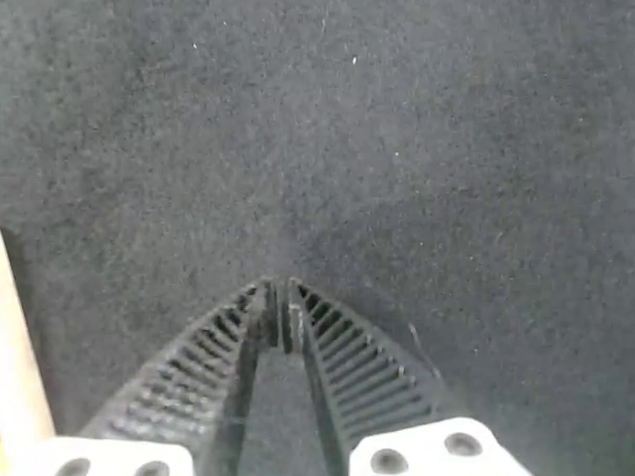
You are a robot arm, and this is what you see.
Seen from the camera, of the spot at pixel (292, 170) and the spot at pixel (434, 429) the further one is the spot at pixel (292, 170).
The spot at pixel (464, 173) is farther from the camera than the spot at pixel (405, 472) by 6.9 cm.
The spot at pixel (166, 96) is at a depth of 14.5 cm.
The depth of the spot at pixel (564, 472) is 14.1 cm.
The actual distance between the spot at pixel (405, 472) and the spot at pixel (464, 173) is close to 9.4 cm.
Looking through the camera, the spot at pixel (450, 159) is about 14.4 cm away.
